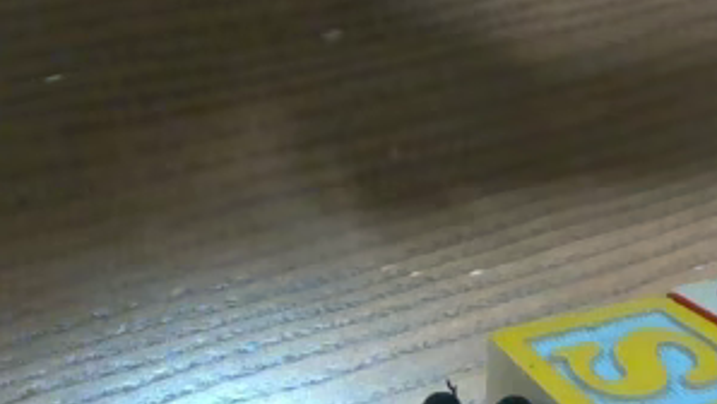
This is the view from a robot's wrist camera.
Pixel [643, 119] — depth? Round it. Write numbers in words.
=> Seven inches.
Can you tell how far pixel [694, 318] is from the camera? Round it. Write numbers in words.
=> Four inches.
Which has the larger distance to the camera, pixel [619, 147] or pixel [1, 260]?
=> Pixel [619, 147].
